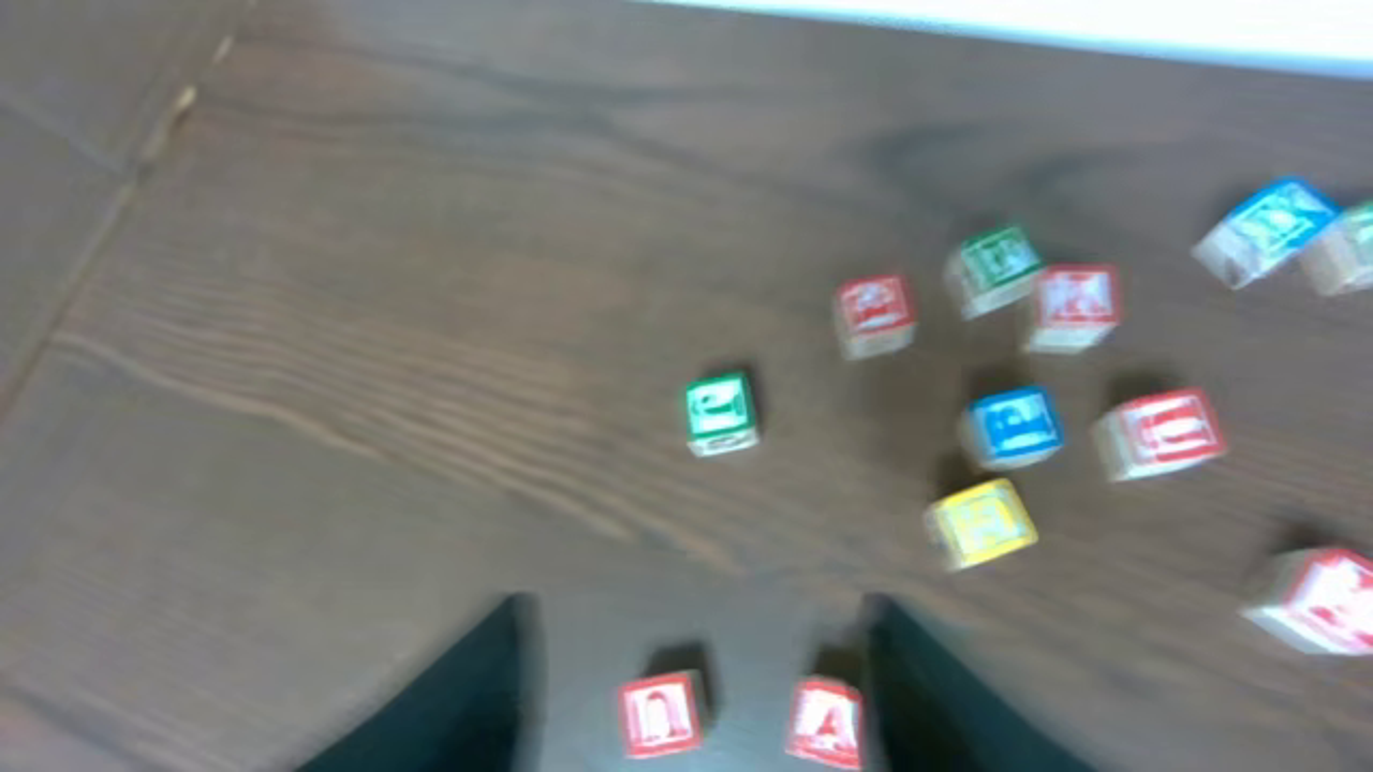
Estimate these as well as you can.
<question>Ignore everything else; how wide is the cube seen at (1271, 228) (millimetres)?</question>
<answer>31 millimetres</answer>
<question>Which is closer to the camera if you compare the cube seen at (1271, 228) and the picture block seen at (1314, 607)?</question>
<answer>the picture block</answer>
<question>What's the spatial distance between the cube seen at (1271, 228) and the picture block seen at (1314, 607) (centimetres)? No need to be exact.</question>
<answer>17 centimetres</answer>
